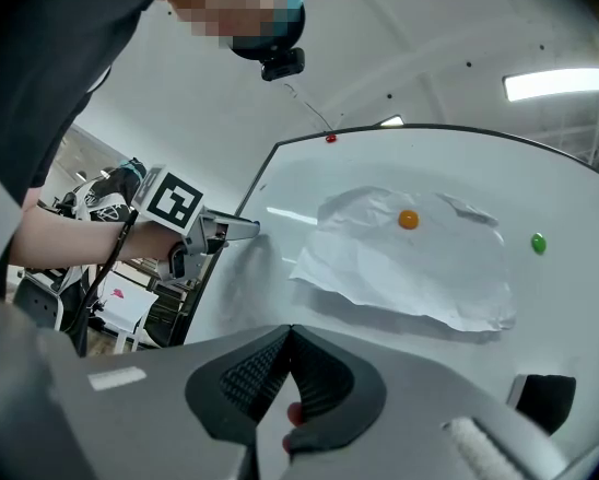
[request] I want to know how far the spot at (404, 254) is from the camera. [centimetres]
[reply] About 20.9 centimetres
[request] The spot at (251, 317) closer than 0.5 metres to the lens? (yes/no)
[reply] Yes
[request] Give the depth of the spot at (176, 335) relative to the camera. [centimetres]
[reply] About 28.9 centimetres
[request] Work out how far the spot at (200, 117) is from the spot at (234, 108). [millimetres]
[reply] About 570 millimetres
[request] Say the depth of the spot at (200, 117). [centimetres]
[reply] About 203.3 centimetres
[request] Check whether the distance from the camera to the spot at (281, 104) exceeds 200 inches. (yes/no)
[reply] No
